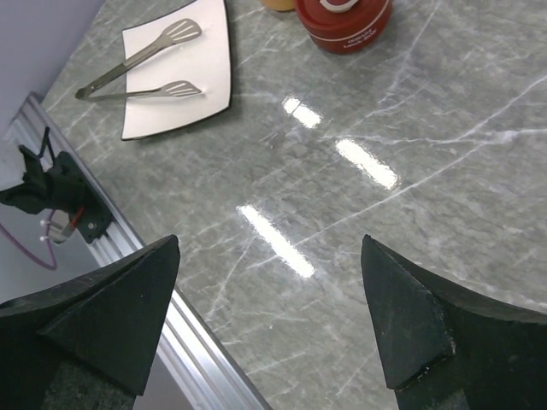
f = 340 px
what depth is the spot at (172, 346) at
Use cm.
about 50.3 cm
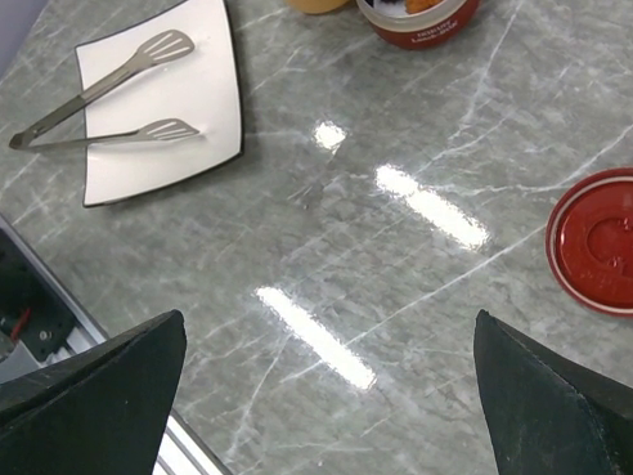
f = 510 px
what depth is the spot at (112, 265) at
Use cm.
about 60.1 cm
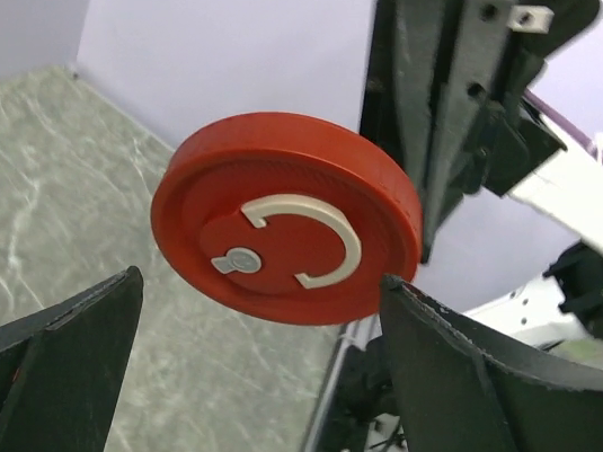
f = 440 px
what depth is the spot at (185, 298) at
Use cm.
about 62.5 cm
